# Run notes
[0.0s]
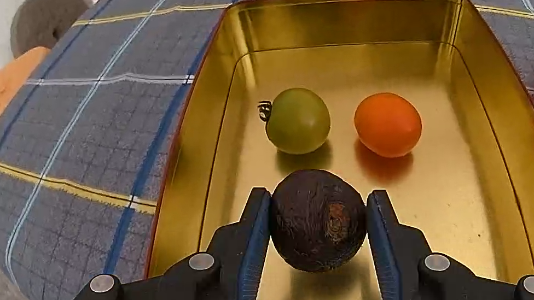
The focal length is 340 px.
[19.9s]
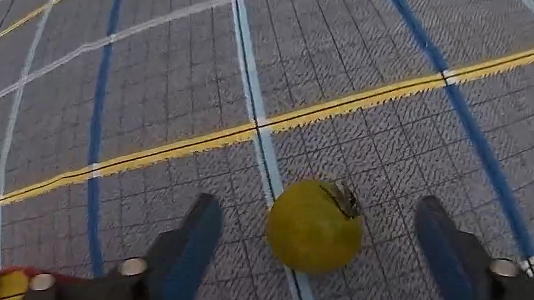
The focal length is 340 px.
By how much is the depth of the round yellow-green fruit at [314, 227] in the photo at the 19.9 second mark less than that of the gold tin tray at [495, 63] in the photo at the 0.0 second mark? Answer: 68 millimetres
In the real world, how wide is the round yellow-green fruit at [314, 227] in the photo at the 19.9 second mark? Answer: 37 millimetres
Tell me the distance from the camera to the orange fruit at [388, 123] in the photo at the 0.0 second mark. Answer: 174 millimetres
